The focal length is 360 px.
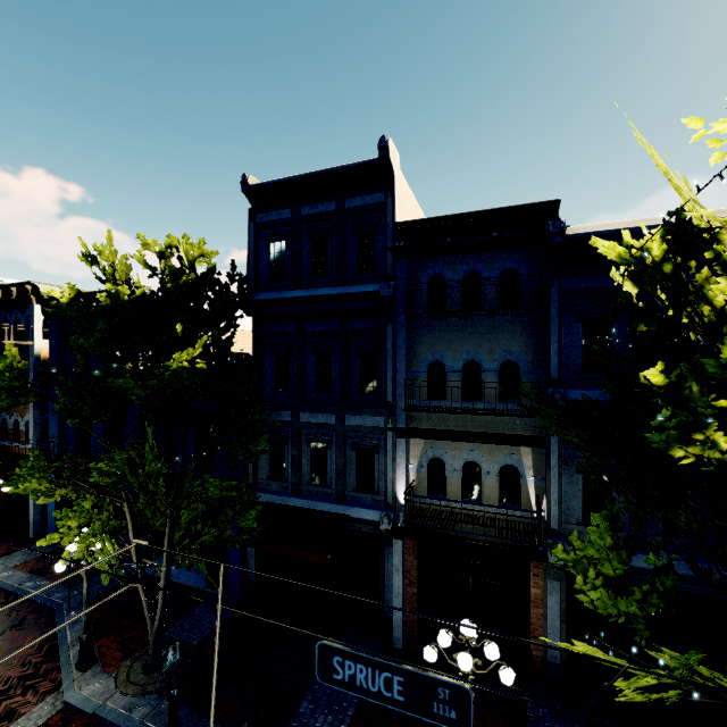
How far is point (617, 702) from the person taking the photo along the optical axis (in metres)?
8.05

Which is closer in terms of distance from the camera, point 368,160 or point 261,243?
point 368,160

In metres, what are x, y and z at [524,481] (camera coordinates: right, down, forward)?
(4.28, 3.13, 9.68)

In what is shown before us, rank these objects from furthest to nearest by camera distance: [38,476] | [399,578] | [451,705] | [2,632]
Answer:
[2,632] → [399,578] → [38,476] → [451,705]

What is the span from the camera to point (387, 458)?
10820 mm

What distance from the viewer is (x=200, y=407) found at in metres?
13.4

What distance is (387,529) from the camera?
10320mm

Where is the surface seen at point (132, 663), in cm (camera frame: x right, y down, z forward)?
(-623, 810, 980)

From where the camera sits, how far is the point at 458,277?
406 inches

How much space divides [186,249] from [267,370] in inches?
222

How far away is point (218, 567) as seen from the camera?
42.7ft

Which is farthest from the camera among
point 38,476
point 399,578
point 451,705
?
point 399,578

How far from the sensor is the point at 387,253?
10.8 metres

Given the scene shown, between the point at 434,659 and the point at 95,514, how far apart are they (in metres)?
8.14

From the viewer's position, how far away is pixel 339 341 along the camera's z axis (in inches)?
462

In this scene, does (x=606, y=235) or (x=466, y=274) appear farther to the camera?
(x=466, y=274)

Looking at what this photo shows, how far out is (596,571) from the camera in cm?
707

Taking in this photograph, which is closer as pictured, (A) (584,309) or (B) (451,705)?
(B) (451,705)

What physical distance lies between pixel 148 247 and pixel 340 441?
7223 millimetres

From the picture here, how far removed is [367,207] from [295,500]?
31.2 ft

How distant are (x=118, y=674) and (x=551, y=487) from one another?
39.9 ft

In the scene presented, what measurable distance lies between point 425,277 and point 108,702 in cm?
1338

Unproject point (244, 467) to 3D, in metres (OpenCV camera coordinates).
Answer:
(-4.06, 3.56, 12.45)
